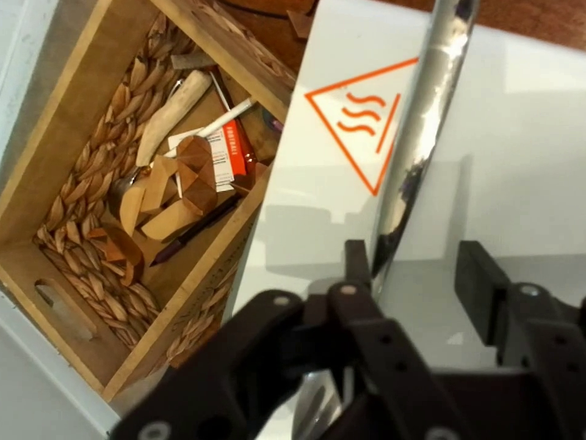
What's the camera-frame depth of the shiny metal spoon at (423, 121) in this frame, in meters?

Depth: 0.164m.

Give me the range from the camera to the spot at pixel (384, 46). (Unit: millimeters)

It's roughly 176mm from the lens.

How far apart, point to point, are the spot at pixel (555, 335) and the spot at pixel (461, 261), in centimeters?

Approximately 6.6cm.

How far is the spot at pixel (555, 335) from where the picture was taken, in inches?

I'd estimate 3.7in.

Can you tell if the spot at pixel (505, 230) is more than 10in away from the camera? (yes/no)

no

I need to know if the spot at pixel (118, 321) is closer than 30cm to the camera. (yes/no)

no

